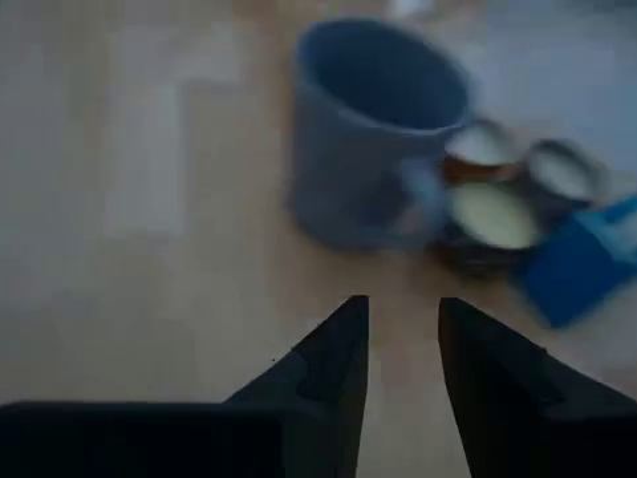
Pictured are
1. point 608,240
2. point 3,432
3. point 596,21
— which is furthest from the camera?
point 596,21

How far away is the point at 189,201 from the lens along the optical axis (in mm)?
257

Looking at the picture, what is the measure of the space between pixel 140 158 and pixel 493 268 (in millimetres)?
221

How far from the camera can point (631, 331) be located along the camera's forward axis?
26.0 centimetres

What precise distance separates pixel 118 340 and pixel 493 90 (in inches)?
14.62

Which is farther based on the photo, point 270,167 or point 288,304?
point 270,167

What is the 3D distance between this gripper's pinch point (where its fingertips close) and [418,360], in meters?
0.13

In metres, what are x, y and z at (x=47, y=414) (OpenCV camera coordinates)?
(-0.021, 0.014, 0.036)

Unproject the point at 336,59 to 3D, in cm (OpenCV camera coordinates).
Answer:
(1.0, -9.4, 22.5)

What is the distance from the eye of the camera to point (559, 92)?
0.42 m

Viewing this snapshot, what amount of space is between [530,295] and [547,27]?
0.42 m

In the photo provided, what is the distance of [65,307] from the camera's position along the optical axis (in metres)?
0.21

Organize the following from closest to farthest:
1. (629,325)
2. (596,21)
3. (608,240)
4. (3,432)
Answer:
(3,432) < (608,240) < (629,325) < (596,21)

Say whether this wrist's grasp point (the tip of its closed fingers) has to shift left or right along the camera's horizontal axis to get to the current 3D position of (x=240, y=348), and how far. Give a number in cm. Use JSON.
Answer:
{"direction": "left", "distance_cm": 5.8}

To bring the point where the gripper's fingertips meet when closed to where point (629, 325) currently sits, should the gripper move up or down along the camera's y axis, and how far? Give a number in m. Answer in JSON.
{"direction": "down", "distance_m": 0.038}

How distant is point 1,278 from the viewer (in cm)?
21.2

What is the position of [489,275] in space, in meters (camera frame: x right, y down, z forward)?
(0.106, 0.023, 0.257)

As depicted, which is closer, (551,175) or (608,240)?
(608,240)

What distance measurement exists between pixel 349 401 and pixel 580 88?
497 millimetres

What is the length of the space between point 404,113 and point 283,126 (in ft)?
0.33

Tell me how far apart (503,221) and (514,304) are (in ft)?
0.17

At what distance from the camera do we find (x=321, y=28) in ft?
0.69

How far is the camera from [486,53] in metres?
0.43

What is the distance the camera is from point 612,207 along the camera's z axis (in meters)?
0.25

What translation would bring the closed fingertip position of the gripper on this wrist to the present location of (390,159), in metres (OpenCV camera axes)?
(0.011, -0.054, 0.082)

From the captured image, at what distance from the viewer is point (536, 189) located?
0.28 m

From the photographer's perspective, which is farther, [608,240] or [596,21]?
[596,21]
